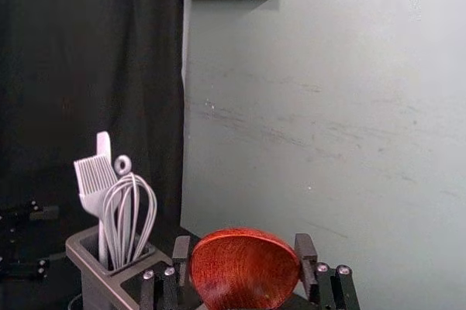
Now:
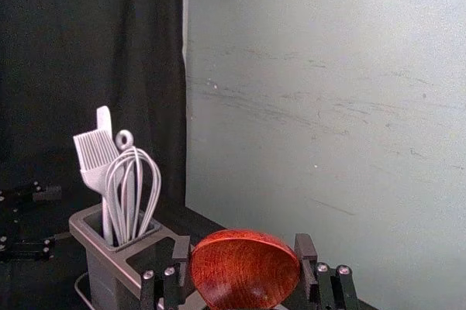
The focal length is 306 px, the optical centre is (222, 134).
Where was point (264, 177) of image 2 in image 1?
[259, 197]
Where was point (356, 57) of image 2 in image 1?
[349, 84]
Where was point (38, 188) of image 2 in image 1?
[35, 208]
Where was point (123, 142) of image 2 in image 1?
[121, 168]
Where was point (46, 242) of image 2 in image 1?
[42, 262]
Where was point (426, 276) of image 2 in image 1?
[420, 301]
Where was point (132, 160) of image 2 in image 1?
[130, 186]
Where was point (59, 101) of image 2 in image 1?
[59, 119]
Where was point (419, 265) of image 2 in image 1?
[412, 290]
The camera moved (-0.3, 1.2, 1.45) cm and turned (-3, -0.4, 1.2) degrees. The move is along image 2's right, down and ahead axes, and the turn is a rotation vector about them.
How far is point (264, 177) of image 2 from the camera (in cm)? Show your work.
In image 1: (259, 197)
Lens distortion: small
Without the rotation = (259, 197) rotated by (3, 0.4, -1.2) degrees = (262, 180)
Parallax in y = 180 - 177 = 3 px, too small to triangulate
Depth ≈ 84.2 cm
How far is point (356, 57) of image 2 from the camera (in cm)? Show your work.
In image 1: (349, 84)
Lens distortion: small
Without the rotation = (349, 84) rotated by (3, 0.4, -1.2) degrees = (352, 65)
Parallax in y = 65 - 57 = 8 px, too small to triangulate
Depth ≈ 62.8 cm
